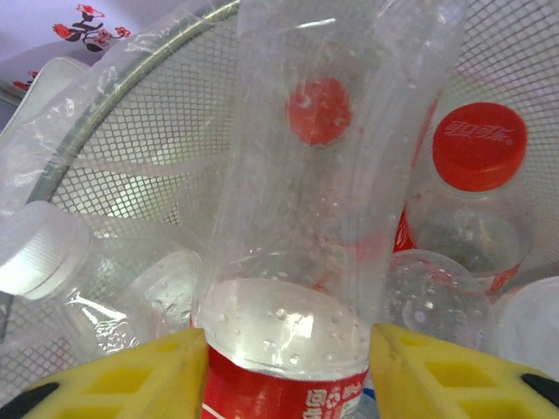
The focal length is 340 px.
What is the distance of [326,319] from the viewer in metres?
0.09

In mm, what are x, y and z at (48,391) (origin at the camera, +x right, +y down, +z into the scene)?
(-43, 33, 62)

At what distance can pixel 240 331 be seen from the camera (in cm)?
8.5

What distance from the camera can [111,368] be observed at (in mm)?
71

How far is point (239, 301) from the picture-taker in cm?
9.0

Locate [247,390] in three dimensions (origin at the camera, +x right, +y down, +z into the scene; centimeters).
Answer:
(-0.8, 4.3, 8.1)

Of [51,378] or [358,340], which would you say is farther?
[358,340]

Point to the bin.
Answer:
[113, 166]

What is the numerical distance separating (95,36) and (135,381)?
56.7cm

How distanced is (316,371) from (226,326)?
0.03m

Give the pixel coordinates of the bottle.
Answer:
(314, 218)

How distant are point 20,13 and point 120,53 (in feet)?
1.59

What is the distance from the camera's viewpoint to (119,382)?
0.235 ft

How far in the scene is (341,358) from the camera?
0.288 feet

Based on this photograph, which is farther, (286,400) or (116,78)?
(116,78)

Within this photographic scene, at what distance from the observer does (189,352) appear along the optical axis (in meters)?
0.08

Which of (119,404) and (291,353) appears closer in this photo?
(119,404)

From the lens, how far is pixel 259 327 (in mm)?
86
